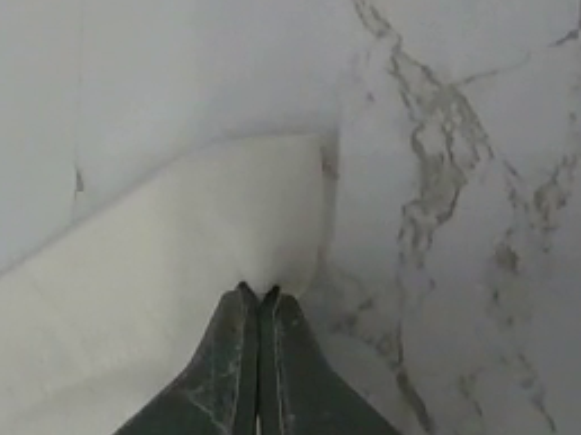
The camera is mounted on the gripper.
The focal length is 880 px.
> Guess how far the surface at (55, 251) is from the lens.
17.1 centimeters.
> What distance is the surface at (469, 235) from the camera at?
14.2 centimeters.
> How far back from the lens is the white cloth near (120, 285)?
16.5 centimeters.
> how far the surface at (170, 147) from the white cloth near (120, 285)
2.7 centimeters.
